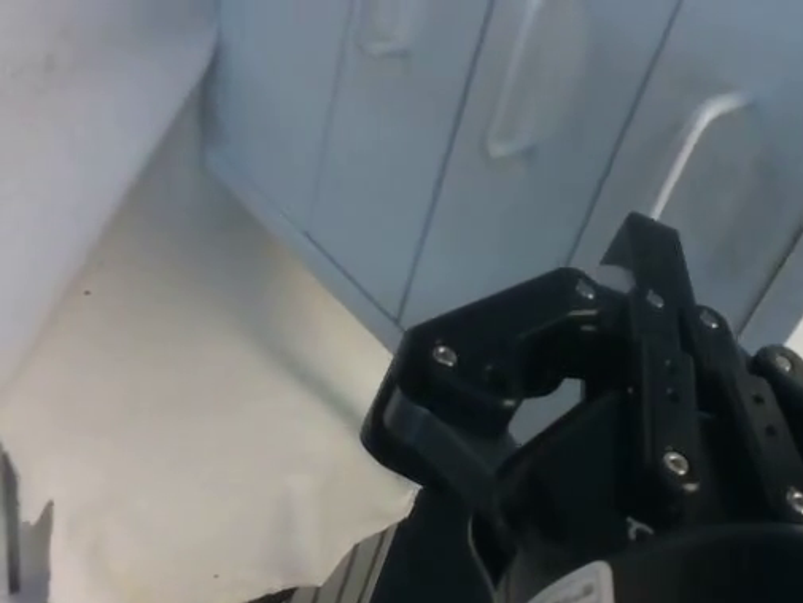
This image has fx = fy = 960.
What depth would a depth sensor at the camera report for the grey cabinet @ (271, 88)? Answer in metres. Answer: 0.485 m
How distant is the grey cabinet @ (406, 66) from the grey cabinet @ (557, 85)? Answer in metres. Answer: 0.086 m
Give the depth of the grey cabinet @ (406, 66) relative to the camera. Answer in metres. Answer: 0.411 m
